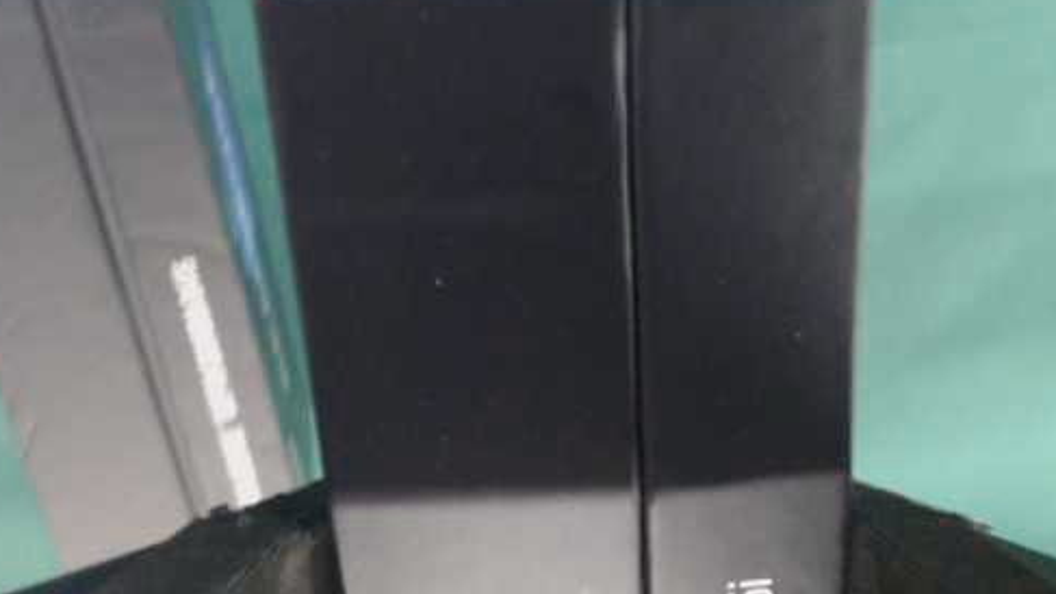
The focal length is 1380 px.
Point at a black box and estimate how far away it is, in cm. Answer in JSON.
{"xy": [445, 68], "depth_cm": 11.1}
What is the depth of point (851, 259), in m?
0.121
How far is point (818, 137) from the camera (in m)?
0.115
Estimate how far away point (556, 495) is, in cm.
13.2
